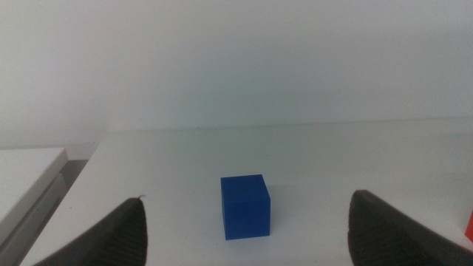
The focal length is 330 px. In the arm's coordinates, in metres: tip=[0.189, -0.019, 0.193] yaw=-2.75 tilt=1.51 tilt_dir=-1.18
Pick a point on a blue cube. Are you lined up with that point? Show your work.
Blue cube: pixel (245, 205)
Spot straight below the gripper: below the picture
Offset right in the picture ≈ 0.007 m
Offset up in the picture ≈ 0.192 m
Picture right, in the arm's axes = (cos(yaw), sin(yaw)) = (cos(-2.75), sin(-2.75)) = (-0.924, -0.382)
Picture up, in the arm's axes = (-sin(yaw), cos(yaw)) = (0.382, -0.924)
Move = offset right × picture right + offset up × picture up = 0.007 × (-0.924, -0.382) + 0.192 × (0.382, -0.924) = (0.067, -0.180) m
Target = tip + move = (0.189, -0.019) + (0.067, -0.180) = (0.256, -0.199) m
Distance to move = √(0.067² + (-0.180)²) = 0.192 m
Lined up (within 0.02 m)? 0.192 ≥ 0.02, so no
